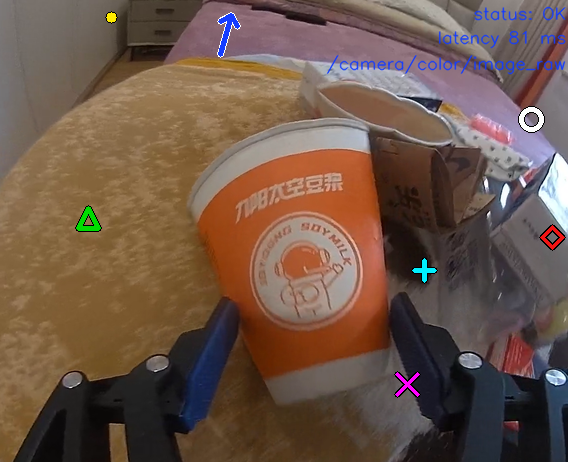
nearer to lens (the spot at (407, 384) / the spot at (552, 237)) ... spot at (552, 237)
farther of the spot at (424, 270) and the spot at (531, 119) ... spot at (531, 119)
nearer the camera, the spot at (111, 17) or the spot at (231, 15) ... spot at (231, 15)
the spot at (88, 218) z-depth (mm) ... 155
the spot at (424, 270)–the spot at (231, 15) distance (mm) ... 1193
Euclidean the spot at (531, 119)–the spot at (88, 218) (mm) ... 2648
